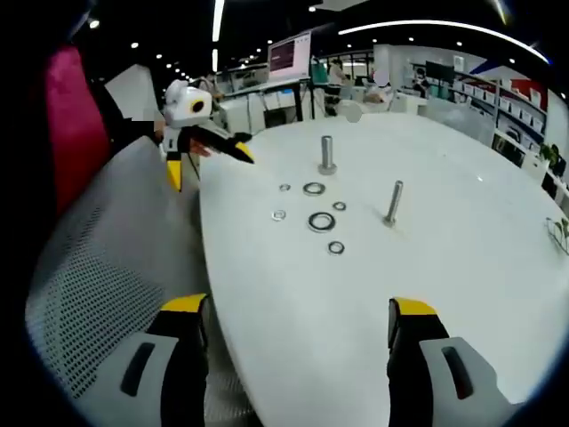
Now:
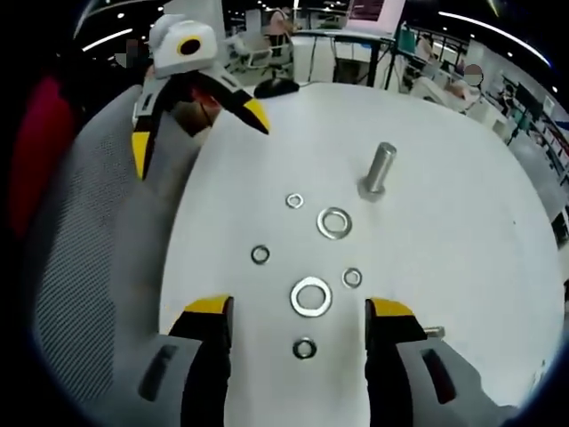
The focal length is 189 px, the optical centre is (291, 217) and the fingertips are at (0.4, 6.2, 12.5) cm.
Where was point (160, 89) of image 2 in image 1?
[177, 136]
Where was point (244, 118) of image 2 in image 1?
[236, 156]
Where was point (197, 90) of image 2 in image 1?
[195, 141]
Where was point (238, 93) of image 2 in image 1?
[229, 140]
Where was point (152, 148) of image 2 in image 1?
[181, 173]
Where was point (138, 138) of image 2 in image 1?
[173, 164]
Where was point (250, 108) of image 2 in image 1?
[240, 148]
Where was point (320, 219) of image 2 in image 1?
[304, 189]
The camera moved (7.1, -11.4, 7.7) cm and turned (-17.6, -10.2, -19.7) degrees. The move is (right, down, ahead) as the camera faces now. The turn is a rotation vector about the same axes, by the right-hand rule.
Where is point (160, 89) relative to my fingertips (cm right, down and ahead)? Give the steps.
Same point in image 1: (177, 136)
Lens distortion: too large to triangulate
Depth ≈ 13.3 cm
Right of the camera ≈ -14.4 cm
Down from the camera ≈ -14.1 cm
From the fingertips = (right, down, depth) − fingertips = (-14.4, -14.1, 13.3) − (0.4, 6.2, 12.5) = (-14.8, -20.3, 0.8) cm
Between the fingers? no
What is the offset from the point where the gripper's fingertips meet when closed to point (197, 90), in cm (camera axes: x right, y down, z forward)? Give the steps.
Same point in image 1: (195, 141)
Lens distortion: too large to triangulate
Depth ≈ 18.4 cm
Right of the camera ≈ -12.3 cm
Down from the camera ≈ -16.8 cm
From the fingertips = (right, down, depth) − fingertips = (-12.3, -16.8, 18.4) − (0.4, 6.2, 12.5) = (-12.7, -23.0, 5.9) cm
Between the fingers? no
